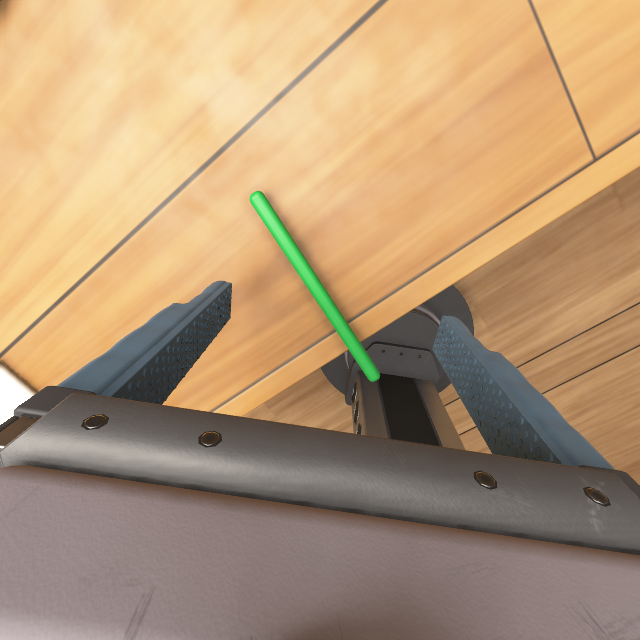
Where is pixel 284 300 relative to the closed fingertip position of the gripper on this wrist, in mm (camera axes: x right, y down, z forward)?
(-35, -12, 35)

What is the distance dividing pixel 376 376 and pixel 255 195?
0.501 feet

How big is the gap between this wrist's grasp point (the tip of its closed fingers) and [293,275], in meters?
0.049

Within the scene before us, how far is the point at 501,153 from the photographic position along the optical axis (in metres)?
0.201

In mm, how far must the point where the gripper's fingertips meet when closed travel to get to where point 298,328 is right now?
51

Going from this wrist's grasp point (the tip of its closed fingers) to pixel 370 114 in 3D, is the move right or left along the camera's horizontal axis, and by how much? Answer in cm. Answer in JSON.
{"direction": "right", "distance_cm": 2.1}

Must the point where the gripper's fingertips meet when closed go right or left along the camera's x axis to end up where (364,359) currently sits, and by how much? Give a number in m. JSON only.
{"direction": "right", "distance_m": 0.024}

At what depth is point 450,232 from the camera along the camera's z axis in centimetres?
22.0

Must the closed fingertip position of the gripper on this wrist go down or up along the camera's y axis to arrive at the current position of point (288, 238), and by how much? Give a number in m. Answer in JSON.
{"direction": "up", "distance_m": 0.051}

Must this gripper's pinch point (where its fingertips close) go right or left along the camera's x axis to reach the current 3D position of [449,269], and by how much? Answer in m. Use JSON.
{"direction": "right", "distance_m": 0.080}

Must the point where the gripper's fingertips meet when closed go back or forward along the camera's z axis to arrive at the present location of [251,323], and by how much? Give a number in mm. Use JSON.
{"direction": "forward", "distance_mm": 43}

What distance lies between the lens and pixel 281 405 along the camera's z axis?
1.179m

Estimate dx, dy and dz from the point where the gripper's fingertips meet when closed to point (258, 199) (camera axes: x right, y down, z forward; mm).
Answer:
(-47, -73, 0)

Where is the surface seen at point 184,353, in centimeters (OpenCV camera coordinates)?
(-5.8, 1.4, 14.3)

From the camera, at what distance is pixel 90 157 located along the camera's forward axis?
0.696 feet

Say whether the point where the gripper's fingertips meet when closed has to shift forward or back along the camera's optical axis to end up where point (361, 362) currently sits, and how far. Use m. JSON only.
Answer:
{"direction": "forward", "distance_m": 0.041}

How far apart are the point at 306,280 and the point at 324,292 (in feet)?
0.049

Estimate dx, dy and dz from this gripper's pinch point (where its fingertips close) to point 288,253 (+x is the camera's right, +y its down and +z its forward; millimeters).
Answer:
(-30, -42, 12)

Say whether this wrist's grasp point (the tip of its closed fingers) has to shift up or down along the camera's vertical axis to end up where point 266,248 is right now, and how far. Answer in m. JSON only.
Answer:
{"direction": "up", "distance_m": 0.047}
